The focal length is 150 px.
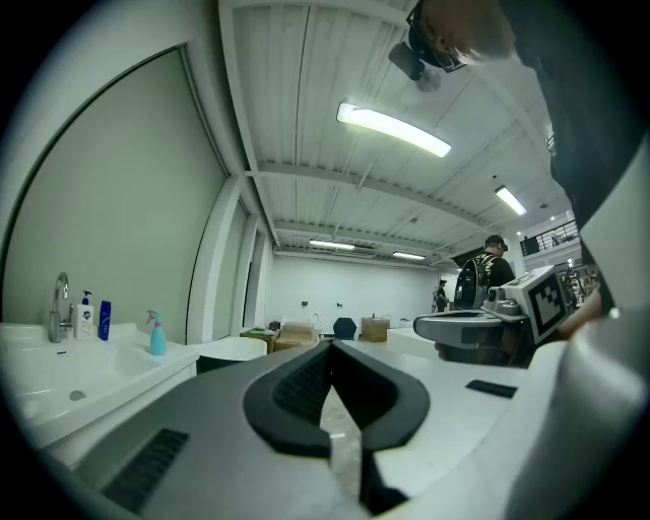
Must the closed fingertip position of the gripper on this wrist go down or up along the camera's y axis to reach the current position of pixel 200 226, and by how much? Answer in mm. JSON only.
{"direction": "up", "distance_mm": 426}

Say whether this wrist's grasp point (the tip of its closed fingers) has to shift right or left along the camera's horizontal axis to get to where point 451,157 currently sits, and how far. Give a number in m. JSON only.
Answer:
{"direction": "right", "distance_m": 1.634}

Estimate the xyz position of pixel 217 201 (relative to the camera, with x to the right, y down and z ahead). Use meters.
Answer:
(-1.313, -0.730, 1.538)

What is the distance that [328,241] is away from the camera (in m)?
3.86

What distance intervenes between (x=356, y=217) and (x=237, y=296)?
2772 mm

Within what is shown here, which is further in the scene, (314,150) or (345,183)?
(345,183)

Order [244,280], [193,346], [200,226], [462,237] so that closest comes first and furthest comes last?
1. [193,346]
2. [200,226]
3. [244,280]
4. [462,237]

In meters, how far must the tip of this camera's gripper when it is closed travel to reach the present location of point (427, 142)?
1.84

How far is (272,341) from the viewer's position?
1920 millimetres

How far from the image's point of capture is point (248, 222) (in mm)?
2611

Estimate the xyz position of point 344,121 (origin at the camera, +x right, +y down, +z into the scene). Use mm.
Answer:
(147, -1229, 1053)

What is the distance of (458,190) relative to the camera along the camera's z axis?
1996mm

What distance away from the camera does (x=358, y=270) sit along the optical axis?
16.361 feet

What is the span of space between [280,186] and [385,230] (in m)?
2.60

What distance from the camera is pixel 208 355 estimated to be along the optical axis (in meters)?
1.02

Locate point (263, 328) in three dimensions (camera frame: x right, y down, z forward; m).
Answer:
(-1.072, 1.105, 2.343)

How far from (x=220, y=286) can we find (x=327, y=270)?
3374mm

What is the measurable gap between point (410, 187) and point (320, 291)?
11.935 feet

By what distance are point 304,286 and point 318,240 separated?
1599 millimetres

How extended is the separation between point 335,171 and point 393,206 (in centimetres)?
136.0

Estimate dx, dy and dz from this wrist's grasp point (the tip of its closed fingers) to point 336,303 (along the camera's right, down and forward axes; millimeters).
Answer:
(266, 1206, 4539)

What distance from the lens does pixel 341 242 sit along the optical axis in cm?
422.2

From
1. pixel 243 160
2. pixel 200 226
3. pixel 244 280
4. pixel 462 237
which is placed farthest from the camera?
pixel 462 237

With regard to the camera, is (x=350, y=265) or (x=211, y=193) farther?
(x=350, y=265)

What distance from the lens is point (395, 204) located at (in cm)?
265.8

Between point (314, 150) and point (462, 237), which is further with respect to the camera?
point (462, 237)

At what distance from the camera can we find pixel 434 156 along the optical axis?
154.8 cm
